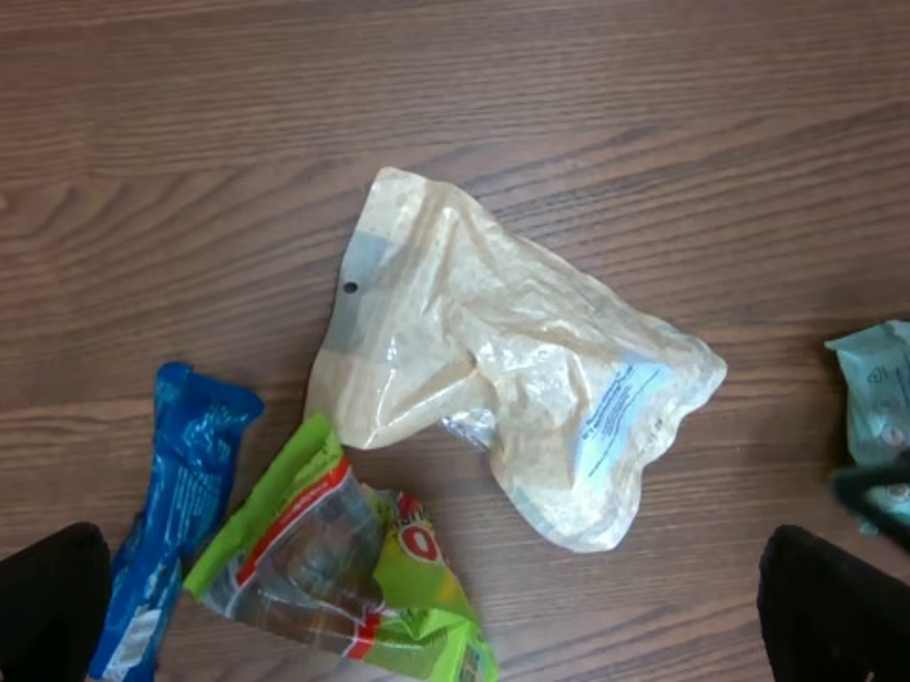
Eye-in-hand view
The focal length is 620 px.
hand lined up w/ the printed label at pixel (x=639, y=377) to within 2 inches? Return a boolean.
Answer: False
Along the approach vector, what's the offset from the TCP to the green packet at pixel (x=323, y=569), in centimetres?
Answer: 14.7 centimetres.
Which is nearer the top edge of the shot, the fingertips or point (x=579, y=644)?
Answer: The fingertips.
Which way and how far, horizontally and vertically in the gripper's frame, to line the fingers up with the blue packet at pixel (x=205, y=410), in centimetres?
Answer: 11.4 centimetres to the left and 10.0 centimetres down.
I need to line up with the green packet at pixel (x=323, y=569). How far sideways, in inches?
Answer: 1.9 inches to the left.
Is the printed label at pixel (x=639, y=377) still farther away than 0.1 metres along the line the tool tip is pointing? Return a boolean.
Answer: True
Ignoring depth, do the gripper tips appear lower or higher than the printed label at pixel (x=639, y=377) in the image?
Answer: Lower.
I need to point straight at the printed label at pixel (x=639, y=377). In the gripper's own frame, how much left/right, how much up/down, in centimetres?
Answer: 11.2 centimetres to the right and 8.5 centimetres down.
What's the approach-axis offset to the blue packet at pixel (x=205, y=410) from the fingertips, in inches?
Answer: 7.9 inches.
